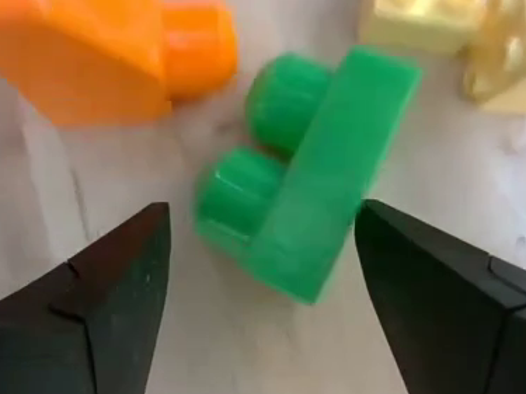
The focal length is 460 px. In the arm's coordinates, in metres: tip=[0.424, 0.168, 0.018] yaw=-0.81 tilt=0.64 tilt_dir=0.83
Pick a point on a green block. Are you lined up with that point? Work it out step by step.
Green block: pixel (277, 209)
Spot straight below the gripper: (273, 225)
Gap right in the picture ≈ 0.001 m
Gap up in the picture ≈ 0.004 m
Picture right, in the arm's axes = (cos(yaw), sin(yaw)) = (cos(-0.81), sin(-0.81)) = (0.689, -0.724)
Picture up, in the arm's axes = (-sin(yaw), cos(yaw)) = (0.724, 0.689)
Move = gap right × picture right + gap up × picture up = 0.001 × (0.689, -0.724) + 0.004 × (0.724, 0.689) = (0.004, 0.002) m
Goal = tip + move = (0.424, 0.168) + (0.004, 0.002) = (0.428, 0.170) m
Distance to move = √(0.004² + 0.002²) = 0.004 m
Lined up (within 0.02 m)? 0.004 < 0.02, so yes
